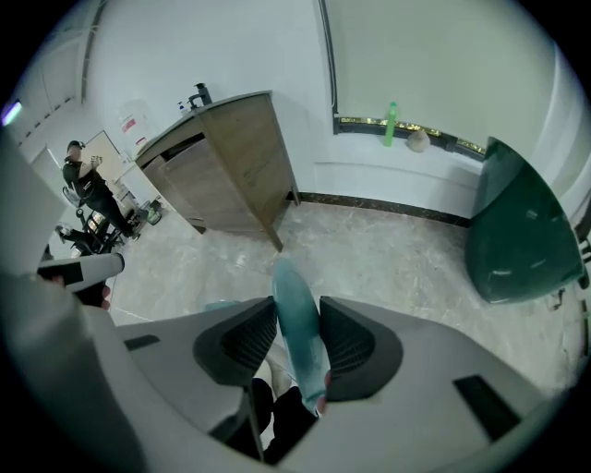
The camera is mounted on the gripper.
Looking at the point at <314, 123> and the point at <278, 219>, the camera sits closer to the point at <314, 123>.
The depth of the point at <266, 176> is 63 cm.
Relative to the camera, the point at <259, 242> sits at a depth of 91 cm.
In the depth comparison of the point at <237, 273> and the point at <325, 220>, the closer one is the point at <237, 273>.
